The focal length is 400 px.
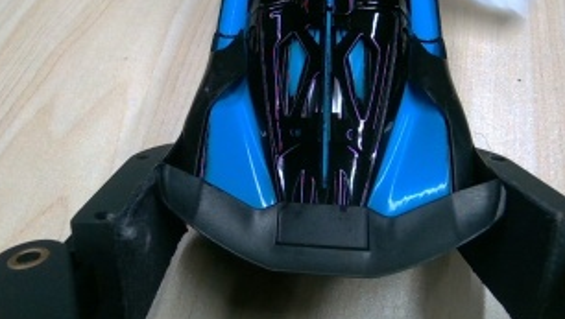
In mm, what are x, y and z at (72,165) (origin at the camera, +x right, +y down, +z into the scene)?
(-64, 2, 122)

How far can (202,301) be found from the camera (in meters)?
0.10

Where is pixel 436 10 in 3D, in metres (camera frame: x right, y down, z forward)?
(0.037, -0.036, 0.094)

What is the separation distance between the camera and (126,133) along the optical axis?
4.95 inches

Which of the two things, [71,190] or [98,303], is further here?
[71,190]

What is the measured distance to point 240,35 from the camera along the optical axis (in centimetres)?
9.2

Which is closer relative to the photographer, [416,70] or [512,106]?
[416,70]

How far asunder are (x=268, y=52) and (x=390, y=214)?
0.137 feet

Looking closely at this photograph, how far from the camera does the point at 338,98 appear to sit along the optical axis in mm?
79

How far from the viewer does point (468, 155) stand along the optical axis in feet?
0.26

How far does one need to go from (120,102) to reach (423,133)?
97mm

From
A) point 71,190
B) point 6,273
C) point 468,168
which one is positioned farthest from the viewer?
point 71,190

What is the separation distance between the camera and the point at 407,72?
8.4 cm

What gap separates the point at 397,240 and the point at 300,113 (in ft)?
0.10

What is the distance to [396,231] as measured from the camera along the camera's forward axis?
0.07 metres

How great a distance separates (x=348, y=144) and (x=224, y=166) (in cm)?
2.4

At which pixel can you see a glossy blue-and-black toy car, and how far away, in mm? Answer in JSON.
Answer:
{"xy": [327, 78], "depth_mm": 80}

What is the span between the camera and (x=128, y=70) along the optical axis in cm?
13.7
